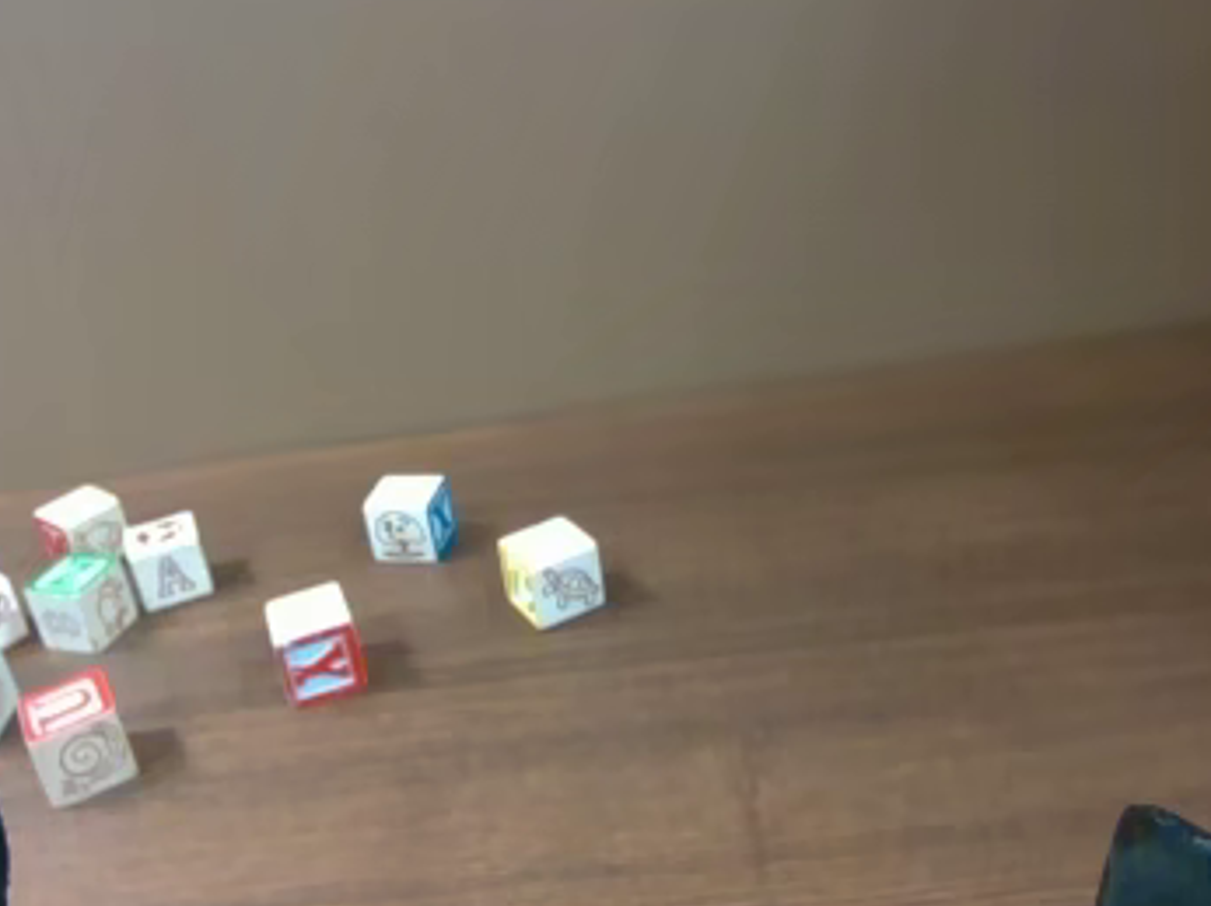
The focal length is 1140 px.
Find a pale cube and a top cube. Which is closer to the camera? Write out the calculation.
Pale cube: pixel (551, 564), depth ≈ 44.9 cm
Top cube: pixel (411, 498), depth ≈ 50.8 cm
Comparison: 44.9 < 50.8
Closer to the camera: pale cube
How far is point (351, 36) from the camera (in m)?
0.55
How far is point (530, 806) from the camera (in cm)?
36.5
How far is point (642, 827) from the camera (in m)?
0.35
